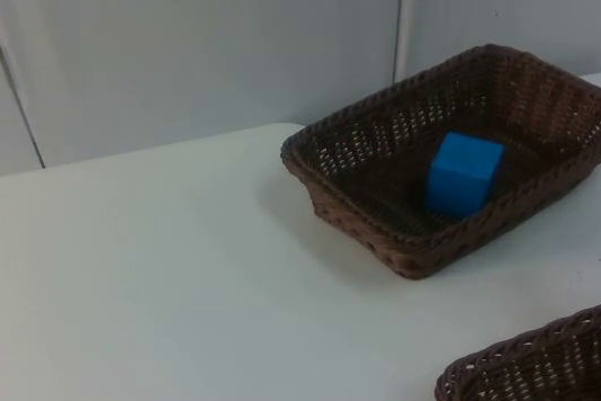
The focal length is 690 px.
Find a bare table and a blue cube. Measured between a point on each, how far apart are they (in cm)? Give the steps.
Bare table: at (109, 315), depth ~ 59.8 cm
Blue cube: at (464, 175), depth ~ 58.4 cm
Gap across the image ~ 32.4 cm
Depth gap = 59.8 - 58.4 = 1.4 cm
Distance = sqrt(gap across the image**2 + depth gap**2) = sqrt(32.4**2 + 1.4**2) = 32.4 cm
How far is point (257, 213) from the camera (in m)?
0.676
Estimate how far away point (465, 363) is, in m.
0.461
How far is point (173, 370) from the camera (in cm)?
55.2
